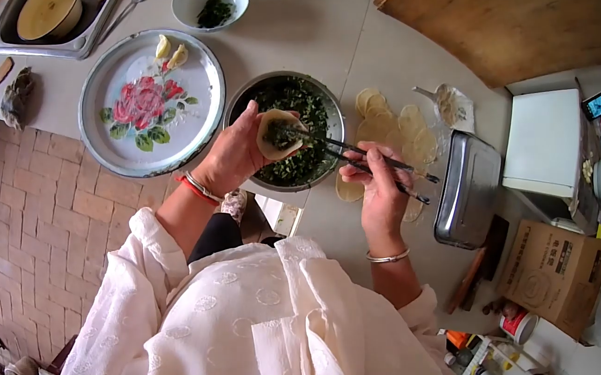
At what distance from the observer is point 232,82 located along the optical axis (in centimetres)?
55.0

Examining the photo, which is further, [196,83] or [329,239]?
[329,239]

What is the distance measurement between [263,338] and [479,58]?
84.6cm

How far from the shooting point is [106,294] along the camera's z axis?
0.267 m

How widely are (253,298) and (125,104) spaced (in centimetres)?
50.0

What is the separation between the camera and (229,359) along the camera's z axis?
17.1 cm

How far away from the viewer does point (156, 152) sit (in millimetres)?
519

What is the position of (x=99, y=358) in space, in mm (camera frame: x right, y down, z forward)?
(-156, 132, 153)

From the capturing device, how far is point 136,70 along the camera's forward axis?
0.498m

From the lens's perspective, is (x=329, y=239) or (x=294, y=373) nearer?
(x=294, y=373)

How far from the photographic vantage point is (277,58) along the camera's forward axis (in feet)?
1.865

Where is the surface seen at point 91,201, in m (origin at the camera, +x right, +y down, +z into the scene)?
(-1.020, 0.039, 1.137)

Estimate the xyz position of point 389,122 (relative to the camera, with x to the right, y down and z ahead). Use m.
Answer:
(0.203, -0.151, 0.620)

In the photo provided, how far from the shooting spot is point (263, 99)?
51.2 centimetres

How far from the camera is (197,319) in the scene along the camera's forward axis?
0.197 metres

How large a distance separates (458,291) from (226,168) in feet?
2.378

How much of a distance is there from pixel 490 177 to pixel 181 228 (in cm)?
73.8

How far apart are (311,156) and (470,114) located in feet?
1.605

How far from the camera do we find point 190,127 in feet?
1.741

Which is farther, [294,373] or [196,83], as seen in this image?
[196,83]

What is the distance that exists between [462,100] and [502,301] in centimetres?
67.1
